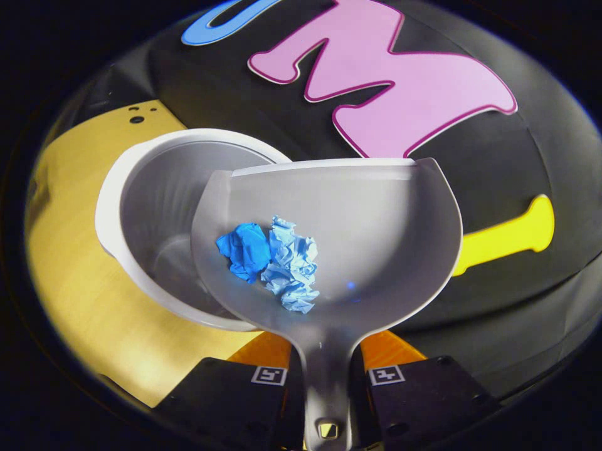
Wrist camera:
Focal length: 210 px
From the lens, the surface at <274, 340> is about 10.1 centimeters away.
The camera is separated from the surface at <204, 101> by 32.9 centimeters.
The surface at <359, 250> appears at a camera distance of 15.8 centimeters.
